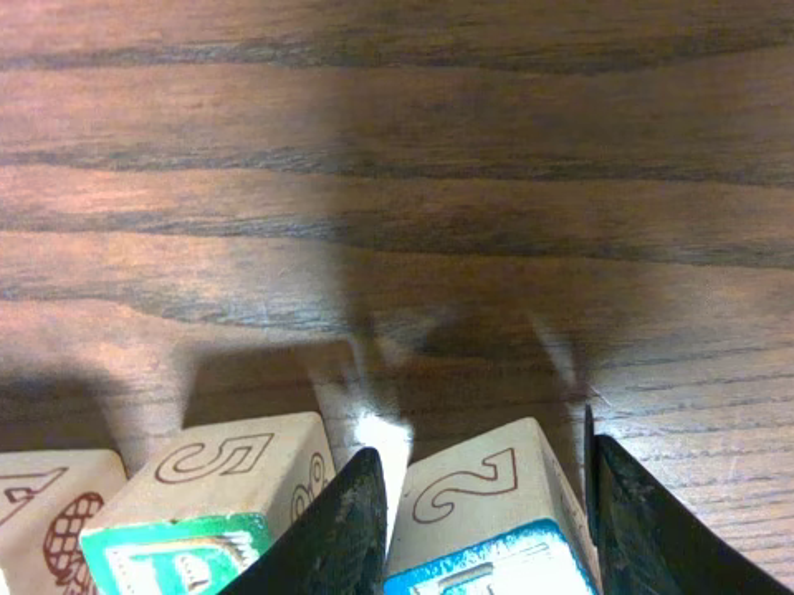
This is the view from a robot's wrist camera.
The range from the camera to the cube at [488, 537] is 7.9 cm.
